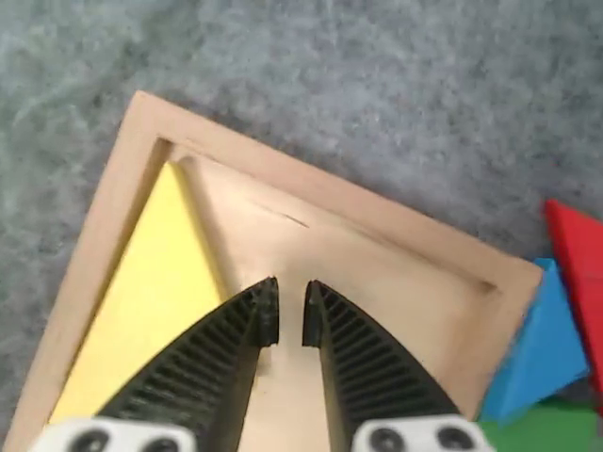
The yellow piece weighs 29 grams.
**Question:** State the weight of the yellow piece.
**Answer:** The yellow piece weighs 29 grams.

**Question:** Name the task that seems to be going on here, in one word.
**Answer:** Puzzle

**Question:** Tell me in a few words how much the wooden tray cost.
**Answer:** Can't tell from the photo

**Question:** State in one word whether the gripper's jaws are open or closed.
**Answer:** Open

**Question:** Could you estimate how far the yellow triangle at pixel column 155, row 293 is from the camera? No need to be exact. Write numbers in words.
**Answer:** thirteen centimetres

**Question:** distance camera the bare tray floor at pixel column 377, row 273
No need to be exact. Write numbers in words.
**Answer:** thirteen centimetres

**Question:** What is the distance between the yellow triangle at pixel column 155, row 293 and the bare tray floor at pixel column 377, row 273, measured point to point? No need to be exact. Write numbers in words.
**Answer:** seven centimetres

